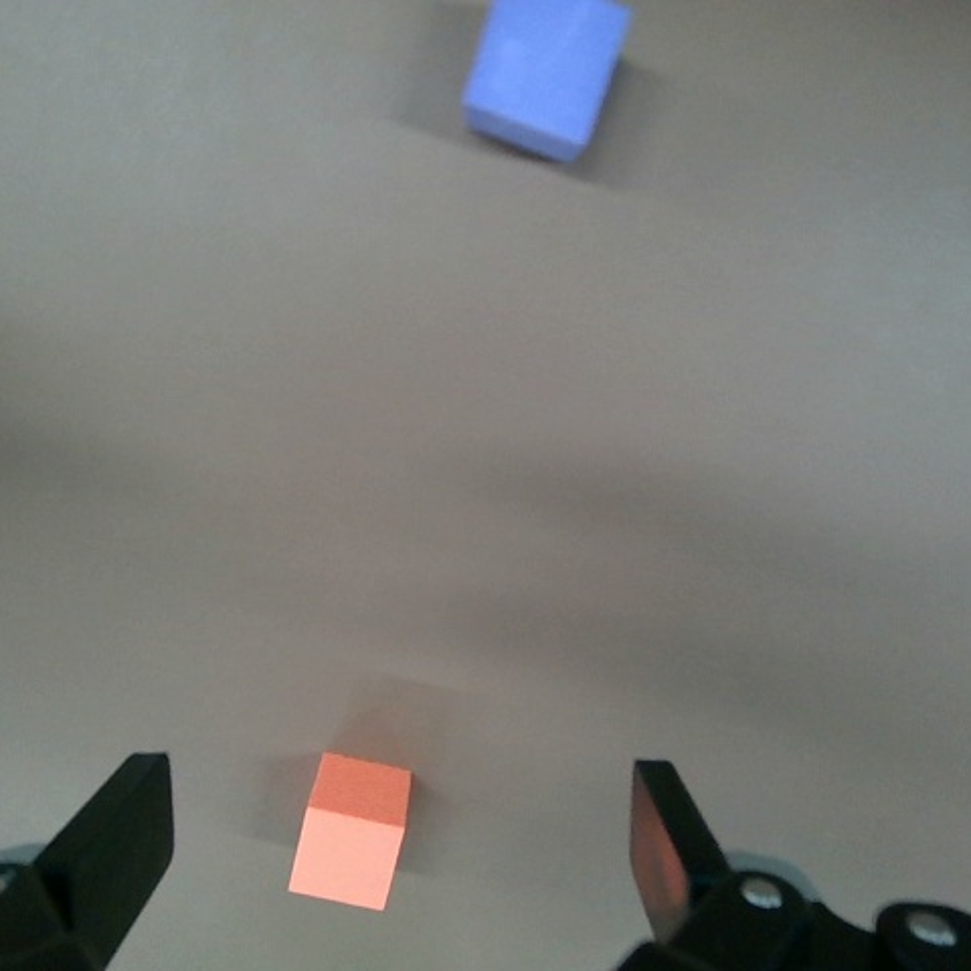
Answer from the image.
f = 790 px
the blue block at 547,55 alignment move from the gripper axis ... 5.3cm right, 23.4cm up
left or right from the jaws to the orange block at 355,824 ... left
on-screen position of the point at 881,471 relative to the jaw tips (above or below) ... above
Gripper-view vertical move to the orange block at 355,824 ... down
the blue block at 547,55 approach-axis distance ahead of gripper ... 22.1cm
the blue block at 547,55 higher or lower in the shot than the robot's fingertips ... higher
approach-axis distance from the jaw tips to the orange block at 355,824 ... 29.0cm
